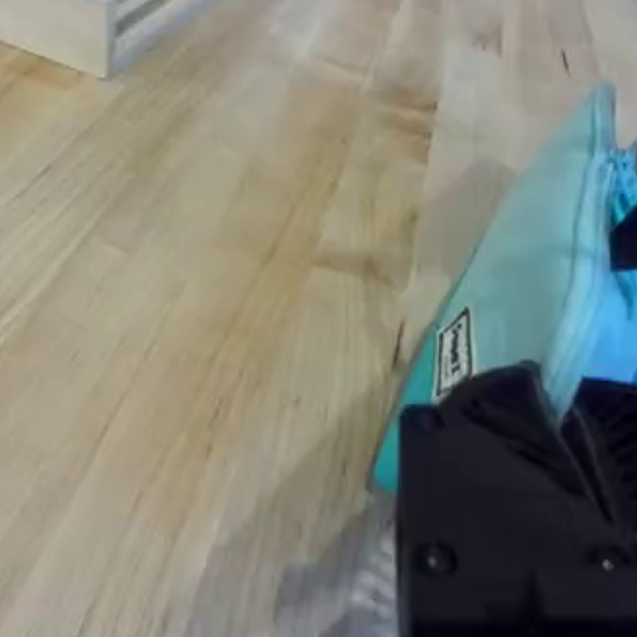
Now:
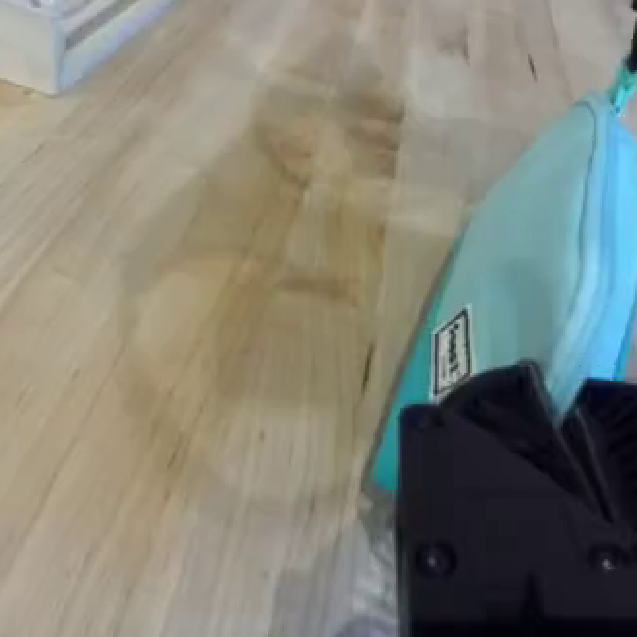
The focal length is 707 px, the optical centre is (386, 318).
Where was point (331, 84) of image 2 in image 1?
[367, 74]
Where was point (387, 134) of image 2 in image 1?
[420, 123]
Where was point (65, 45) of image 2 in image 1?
[116, 31]
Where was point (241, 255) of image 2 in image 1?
[280, 233]
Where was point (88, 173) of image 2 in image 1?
[136, 152]
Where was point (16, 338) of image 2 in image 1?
[70, 302]
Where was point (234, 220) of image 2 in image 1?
[273, 200]
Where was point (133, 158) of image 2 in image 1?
[178, 139]
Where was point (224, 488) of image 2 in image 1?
[261, 447]
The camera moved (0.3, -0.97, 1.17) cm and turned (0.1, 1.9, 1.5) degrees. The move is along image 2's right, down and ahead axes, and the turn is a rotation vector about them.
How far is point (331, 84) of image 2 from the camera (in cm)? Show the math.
In image 1: (367, 74)
Lens distortion: small
Without the rotation = (367, 74) rotated by (-0.1, -1.9, -1.5) degrees = (337, 76)
Shift in y = 76 − 84 = -8 px, too small to triangulate
Depth ≈ 46.4 cm
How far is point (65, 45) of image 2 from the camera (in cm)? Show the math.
In image 1: (116, 31)
Lens distortion: small
Without the rotation = (116, 31) rotated by (-0.1, -1.9, -1.5) degrees = (81, 36)
Shift in x = 81 − 65 = 16 px
Pixels from centre = 81 − 386 = -305 px
Depth = (focal length × move right − pixels from centre × move ahead) / shift = (707 × 0.3 − (-305) × 1.17) / 16 = (212.1 − (-356.85)) / 16 = 568.95 / 16 = 35.6 cm
